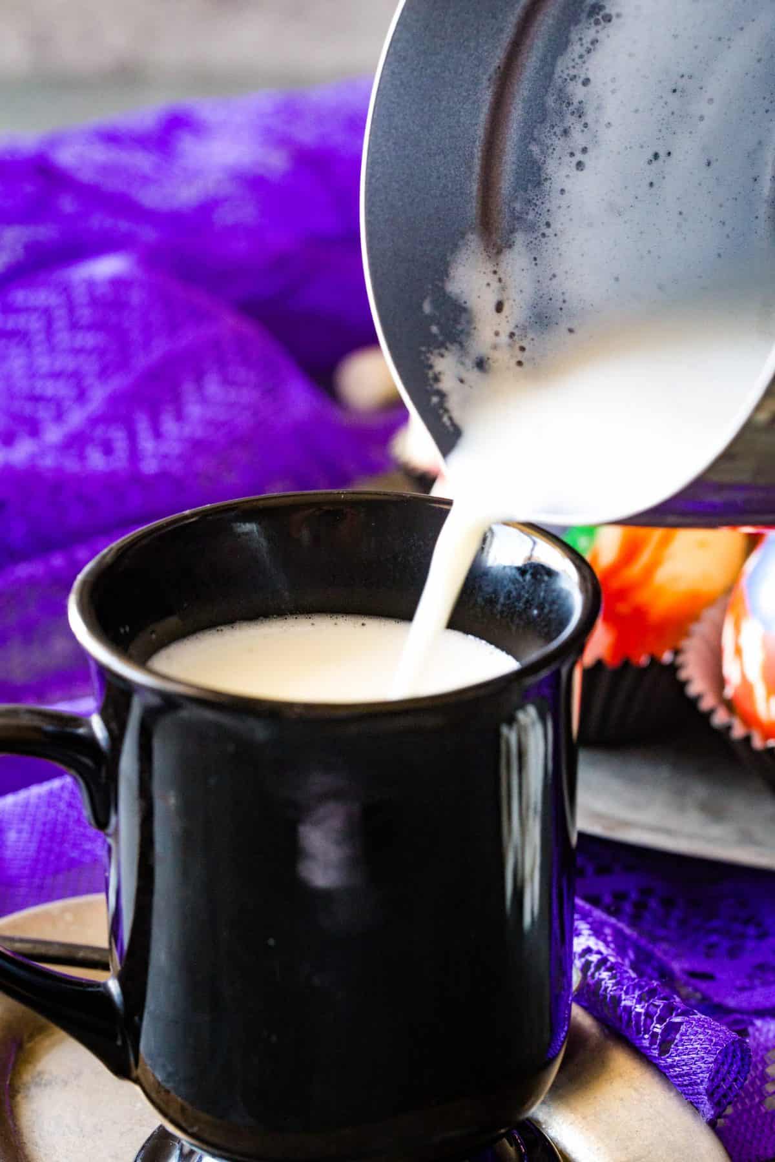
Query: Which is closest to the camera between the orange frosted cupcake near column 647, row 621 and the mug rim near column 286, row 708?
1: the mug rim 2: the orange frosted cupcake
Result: 1
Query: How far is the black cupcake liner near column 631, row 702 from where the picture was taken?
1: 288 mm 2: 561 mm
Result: 2
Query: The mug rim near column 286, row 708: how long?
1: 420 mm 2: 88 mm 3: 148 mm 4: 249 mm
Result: 2
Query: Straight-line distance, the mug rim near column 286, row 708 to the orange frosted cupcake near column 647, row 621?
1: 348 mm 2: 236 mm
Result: 2
